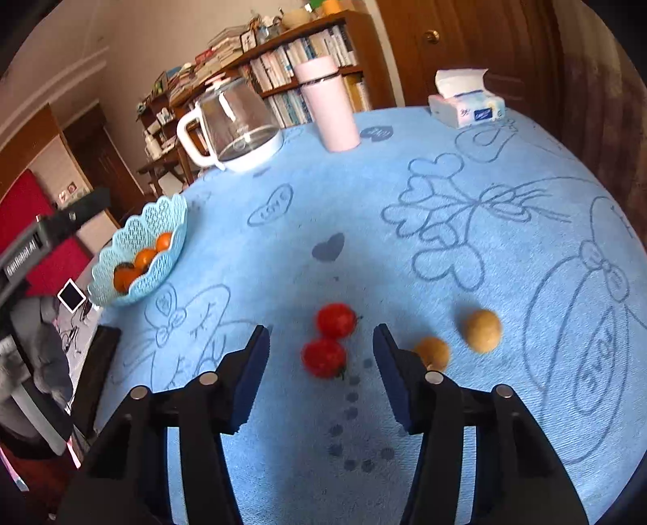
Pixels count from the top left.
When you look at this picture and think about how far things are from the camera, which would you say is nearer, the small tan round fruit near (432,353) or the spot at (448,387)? the spot at (448,387)
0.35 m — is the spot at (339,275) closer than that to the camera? yes
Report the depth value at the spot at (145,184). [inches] roughly 159.0 in
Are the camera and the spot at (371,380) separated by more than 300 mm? no
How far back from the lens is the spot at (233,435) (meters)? roughly 0.136 m
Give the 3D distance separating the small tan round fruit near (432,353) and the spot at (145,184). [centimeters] roughly 568.6 cm
